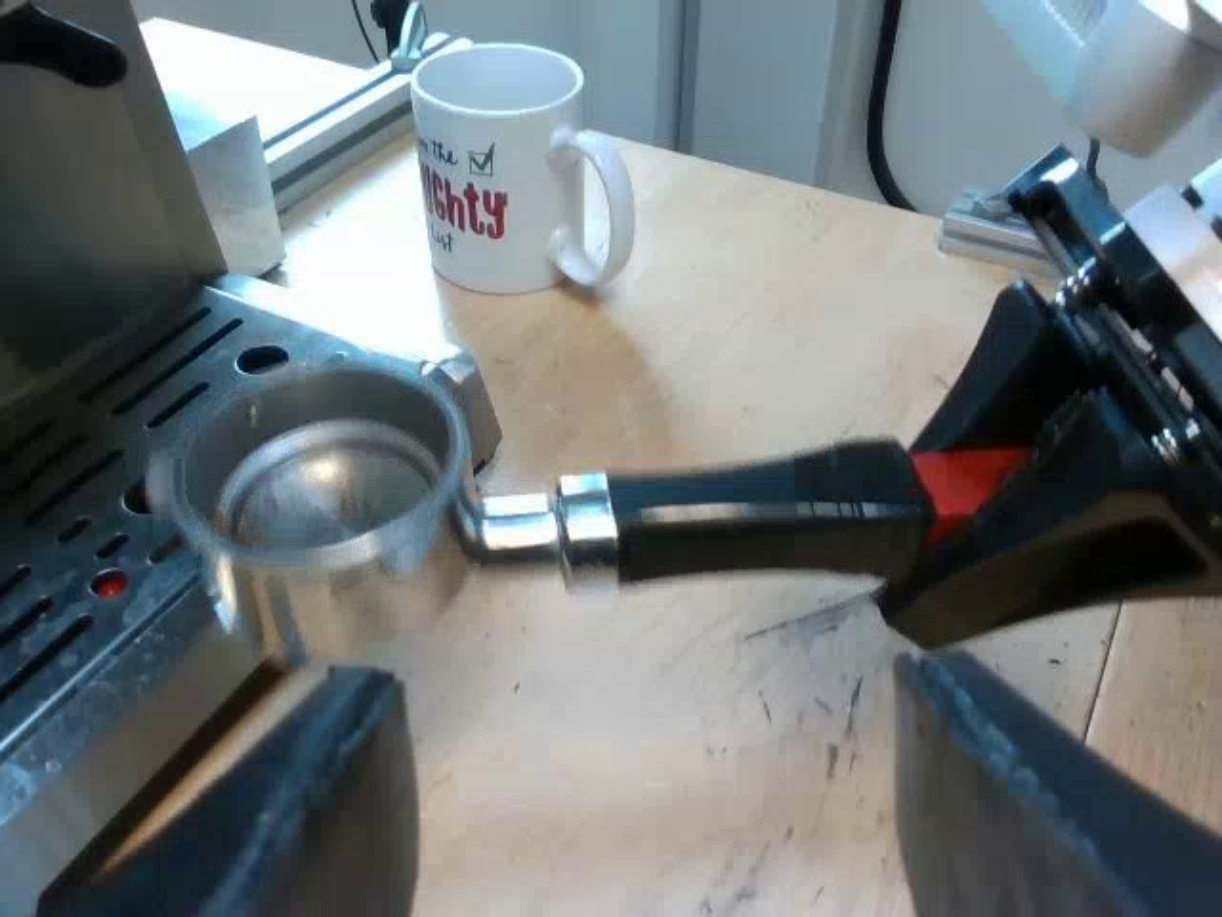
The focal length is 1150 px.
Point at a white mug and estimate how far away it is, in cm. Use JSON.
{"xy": [503, 142], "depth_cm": 52.5}
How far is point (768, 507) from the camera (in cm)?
25.5
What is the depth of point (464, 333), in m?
0.555
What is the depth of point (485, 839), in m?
0.354
